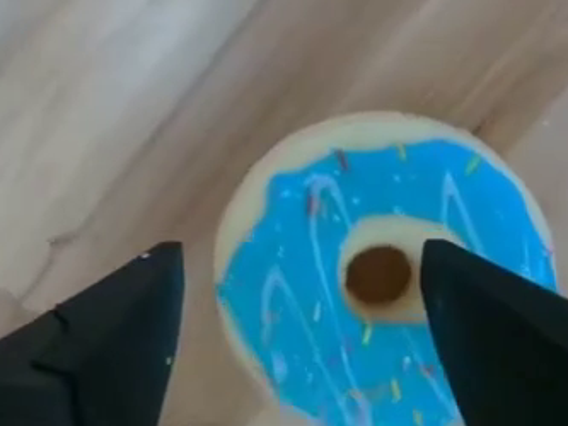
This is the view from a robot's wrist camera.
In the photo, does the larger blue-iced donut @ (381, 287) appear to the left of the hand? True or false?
False.
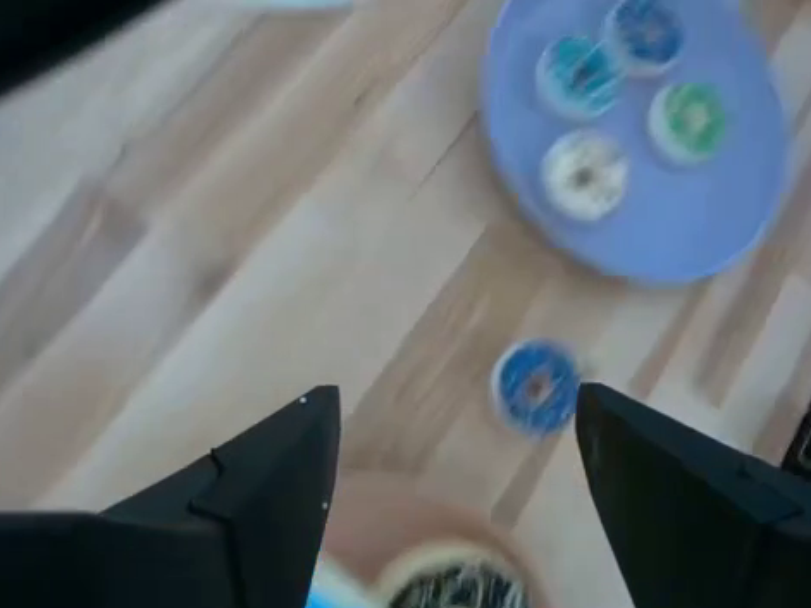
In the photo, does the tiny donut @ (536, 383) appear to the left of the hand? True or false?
False.
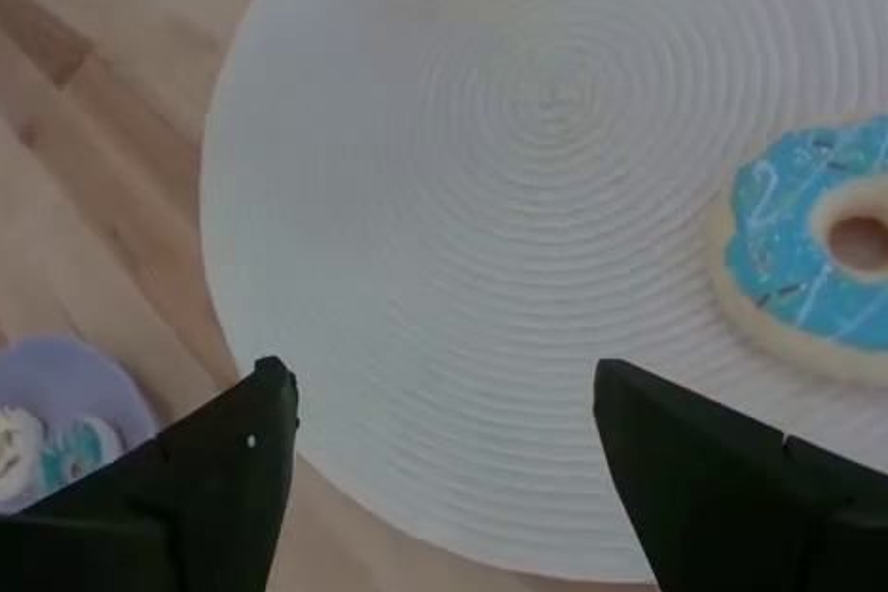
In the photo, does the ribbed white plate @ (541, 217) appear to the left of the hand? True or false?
False.
